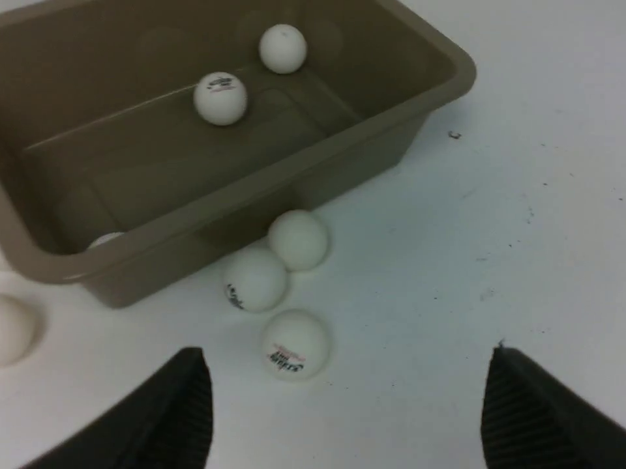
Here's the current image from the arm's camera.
[request] In this image, which is closer: the spot at pixel (498, 380) or the spot at pixel (441, 218)?
[A] the spot at pixel (498, 380)
[B] the spot at pixel (441, 218)
[reply] [A] the spot at pixel (498, 380)
[request] Along the viewing direction, how far away is the spot at pixel (314, 325)?
[A] 36.2 centimeters
[B] 11.6 centimeters
[C] 64.0 centimeters
[D] 20.5 centimeters
[reply] [A] 36.2 centimeters
[request] The spot at pixel (441, 218) is how far from the spot at pixel (577, 173)?
[A] 7.4 centimeters
[B] 14.7 centimeters
[reply] [B] 14.7 centimeters
[request] Estimate how far the spot at pixel (498, 380) lies from the spot at pixel (594, 335) in the physical scene.
[A] 126.9 centimeters
[B] 33.5 centimeters
[C] 65.2 centimeters
[reply] [B] 33.5 centimeters
[request] The spot at pixel (577, 173) is how far from the camera?
[A] 84.9 centimeters
[B] 50.8 centimeters
[reply] [B] 50.8 centimeters
